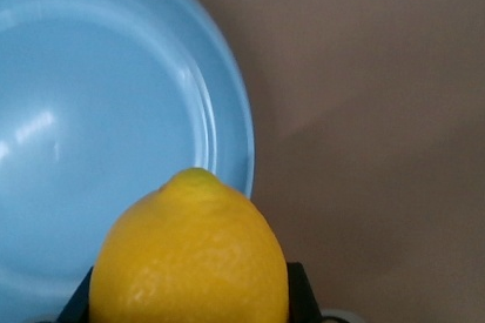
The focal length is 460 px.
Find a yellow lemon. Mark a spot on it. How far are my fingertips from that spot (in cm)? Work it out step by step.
Where the fingertips would meet: at (196, 283), depth ≈ 16.4 cm
Yellow lemon: at (190, 277), depth ≈ 11.3 cm
Forward = object depth - fingertip depth = 11.3 - 16.4 = -5.1 cm
Right of the fingertips ≈ 0.2 cm
Down from the fingertips ≈ -2.0 cm
Straight-line distance = sqrt(forward^2 + right^2 + down^2) = sqrt((-5.1)^2 + 0.2^2 + (-2.0)^2) = 5.5 cm
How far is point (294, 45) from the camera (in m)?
0.225
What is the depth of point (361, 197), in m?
0.228
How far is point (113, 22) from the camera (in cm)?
21.8
